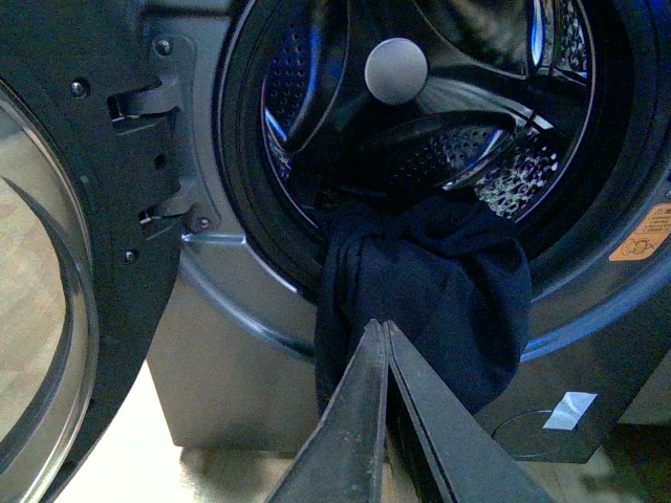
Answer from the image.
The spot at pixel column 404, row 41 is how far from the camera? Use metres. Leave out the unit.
0.685
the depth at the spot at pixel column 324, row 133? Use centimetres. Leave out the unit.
71.9
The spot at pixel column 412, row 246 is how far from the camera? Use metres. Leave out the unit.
0.461
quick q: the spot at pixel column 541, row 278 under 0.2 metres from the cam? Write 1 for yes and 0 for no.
0
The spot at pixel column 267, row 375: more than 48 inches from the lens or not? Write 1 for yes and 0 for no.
0
